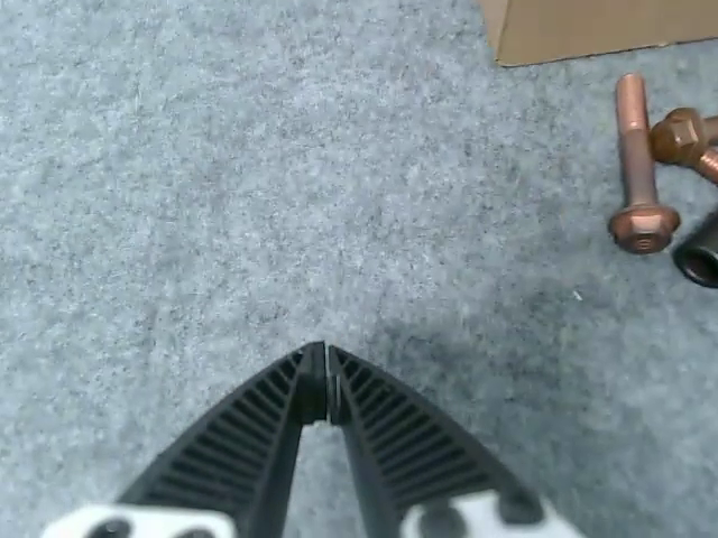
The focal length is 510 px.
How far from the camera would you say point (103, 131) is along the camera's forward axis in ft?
0.718

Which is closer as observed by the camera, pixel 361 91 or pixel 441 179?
pixel 441 179

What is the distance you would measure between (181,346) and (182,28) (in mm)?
155

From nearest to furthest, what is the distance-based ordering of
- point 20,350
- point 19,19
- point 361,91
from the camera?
point 20,350 → point 361,91 → point 19,19

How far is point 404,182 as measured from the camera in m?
0.196

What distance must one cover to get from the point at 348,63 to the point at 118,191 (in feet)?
0.364

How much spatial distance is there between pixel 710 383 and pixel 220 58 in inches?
8.95

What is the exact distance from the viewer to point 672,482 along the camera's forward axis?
0.149m

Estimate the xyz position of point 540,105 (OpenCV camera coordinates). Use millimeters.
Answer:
(73, -65, 204)

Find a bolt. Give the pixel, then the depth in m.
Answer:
[638, 169], 0.177 m

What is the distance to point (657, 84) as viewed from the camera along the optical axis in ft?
0.666

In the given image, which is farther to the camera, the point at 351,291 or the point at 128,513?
the point at 351,291

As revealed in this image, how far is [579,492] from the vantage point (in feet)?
0.493

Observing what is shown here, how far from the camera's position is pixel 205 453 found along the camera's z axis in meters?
0.090

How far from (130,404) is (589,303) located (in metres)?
0.159

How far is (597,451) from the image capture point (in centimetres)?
15.4

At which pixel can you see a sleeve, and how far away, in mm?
(700, 252), 161 mm

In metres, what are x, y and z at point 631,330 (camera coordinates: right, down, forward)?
(0.090, 0.020, 0.167)

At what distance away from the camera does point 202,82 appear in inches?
8.84
